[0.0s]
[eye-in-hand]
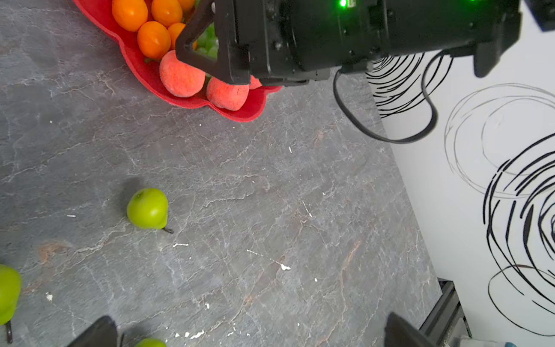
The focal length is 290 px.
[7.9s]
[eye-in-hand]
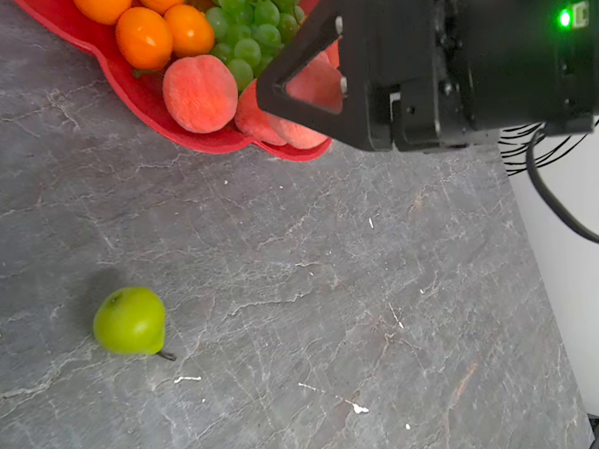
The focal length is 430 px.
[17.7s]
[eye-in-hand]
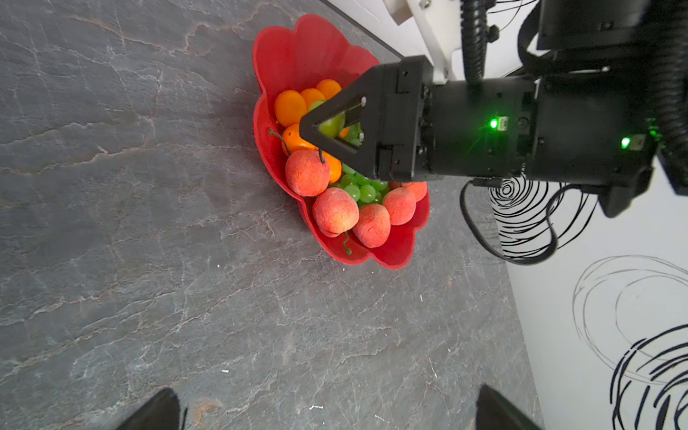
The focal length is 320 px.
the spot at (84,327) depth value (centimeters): 18
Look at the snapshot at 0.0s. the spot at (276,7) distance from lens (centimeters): 17
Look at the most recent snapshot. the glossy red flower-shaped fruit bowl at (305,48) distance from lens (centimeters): 33
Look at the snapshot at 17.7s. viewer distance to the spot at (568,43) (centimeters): 16
